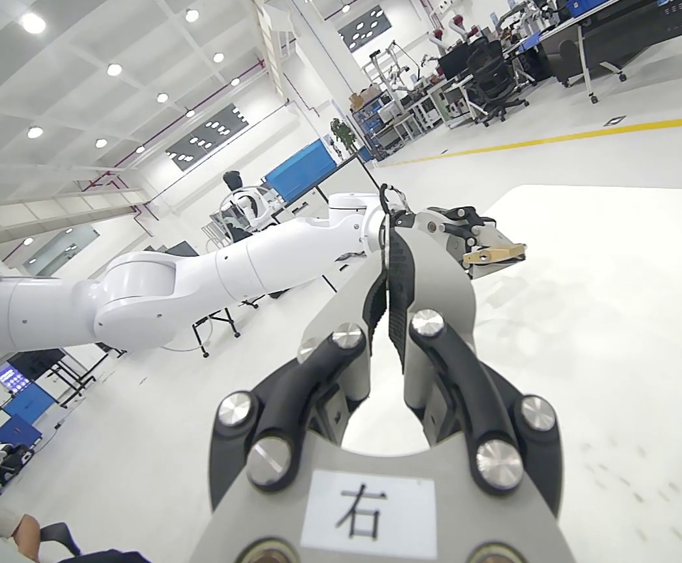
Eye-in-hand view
Compared with the lock near column 496, row 256, the point at column 189, row 402 is farther from the lens by 283cm.
Compared with the point at column 568, row 115, the point at column 110, row 251 is farther from the lens by 392cm.
Compared with the point at column 638, row 30, the point at column 76, row 194 is farther from the lens by 419cm.
From where the picture was taken, the point at column 596, row 172 is about 168cm away.
The point at column 656, row 14 is at a depth of 165cm.
